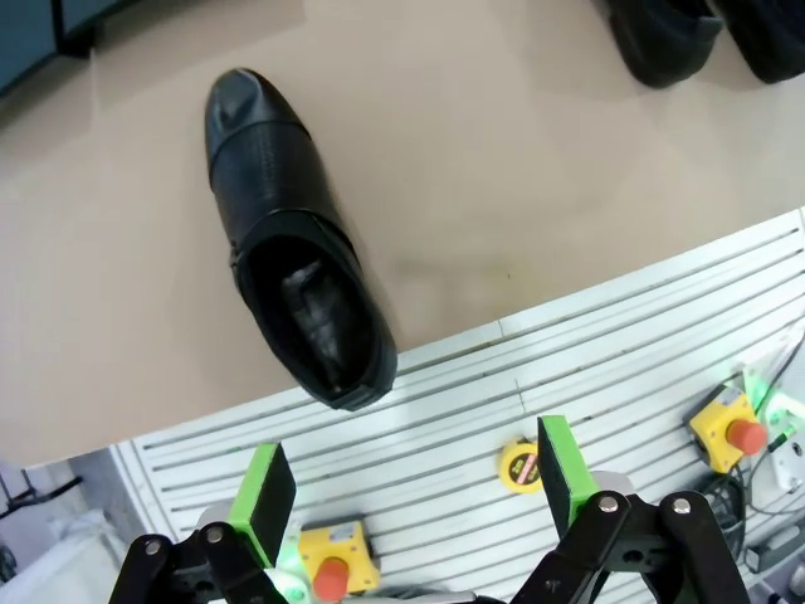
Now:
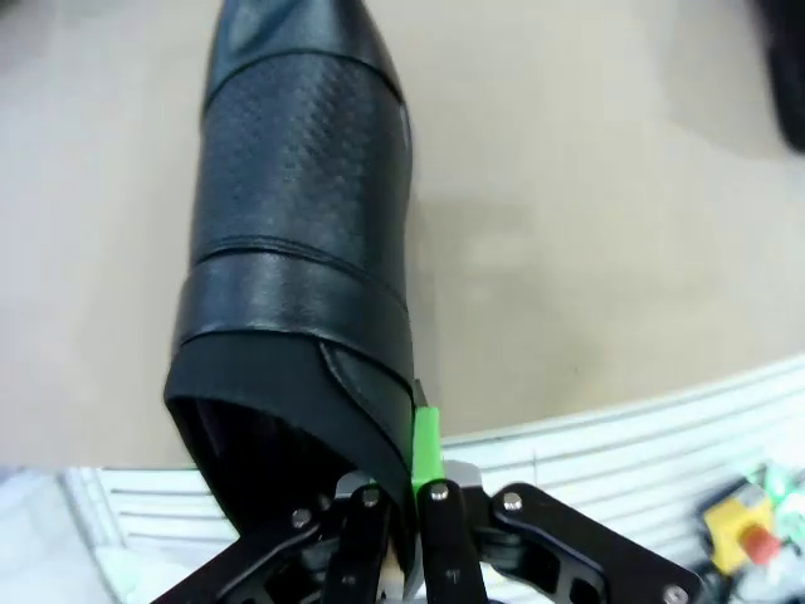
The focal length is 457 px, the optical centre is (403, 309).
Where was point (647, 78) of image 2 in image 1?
[515, 67]
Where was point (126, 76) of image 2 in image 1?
[161, 131]
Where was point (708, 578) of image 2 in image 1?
[716, 491]
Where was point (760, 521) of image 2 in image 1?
[741, 415]
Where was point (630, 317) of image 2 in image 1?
[538, 232]
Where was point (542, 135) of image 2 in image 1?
[447, 122]
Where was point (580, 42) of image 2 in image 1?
[463, 55]
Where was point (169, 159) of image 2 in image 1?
[201, 182]
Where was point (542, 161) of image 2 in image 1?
[450, 139]
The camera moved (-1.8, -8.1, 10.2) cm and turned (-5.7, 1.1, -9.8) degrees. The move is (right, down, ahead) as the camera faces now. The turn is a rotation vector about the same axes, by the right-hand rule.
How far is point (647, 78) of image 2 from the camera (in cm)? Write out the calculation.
In image 1: (515, 67)
Lens distortion: too large to triangulate
Estimated depth ≈ 21.3 cm
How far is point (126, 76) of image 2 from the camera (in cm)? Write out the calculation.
In image 1: (161, 131)
Lens distortion: too large to triangulate
Estimated depth ≈ 21.6 cm
